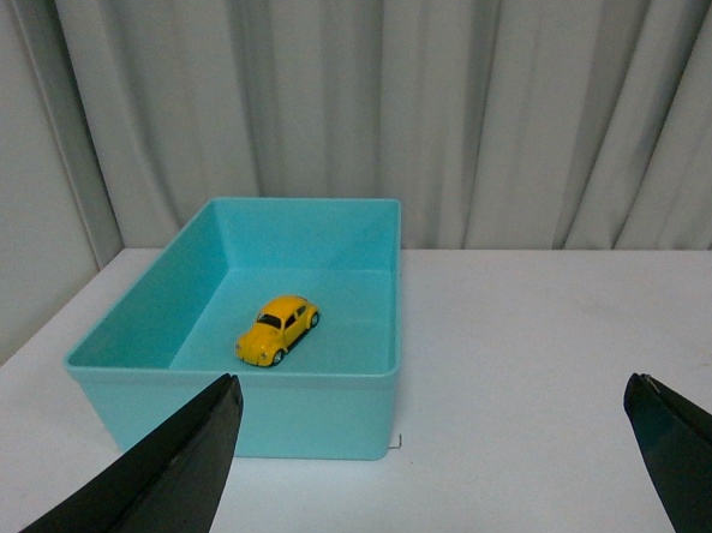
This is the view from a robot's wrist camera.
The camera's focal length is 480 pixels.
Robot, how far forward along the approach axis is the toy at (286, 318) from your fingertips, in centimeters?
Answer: About 30.5 cm, forward only.
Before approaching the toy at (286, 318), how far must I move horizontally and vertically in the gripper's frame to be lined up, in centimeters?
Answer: It's 10.3 cm left and 19.8 cm down in the gripper's frame.
